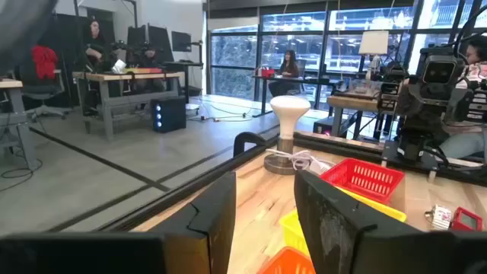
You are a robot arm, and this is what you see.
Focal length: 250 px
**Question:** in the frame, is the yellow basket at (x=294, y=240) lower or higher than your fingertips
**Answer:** Lower.

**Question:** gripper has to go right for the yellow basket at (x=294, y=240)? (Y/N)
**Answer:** Y.

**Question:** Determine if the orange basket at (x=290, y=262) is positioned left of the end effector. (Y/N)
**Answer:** N.

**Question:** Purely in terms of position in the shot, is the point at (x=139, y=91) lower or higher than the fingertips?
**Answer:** Higher.

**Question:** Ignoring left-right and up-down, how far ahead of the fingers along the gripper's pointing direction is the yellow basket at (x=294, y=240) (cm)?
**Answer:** ~14.6 cm.

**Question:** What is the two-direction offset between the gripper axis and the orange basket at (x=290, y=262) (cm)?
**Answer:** Right 3.8 cm, then down 16.1 cm.

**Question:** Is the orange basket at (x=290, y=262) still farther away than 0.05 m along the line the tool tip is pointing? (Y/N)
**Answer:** Y.

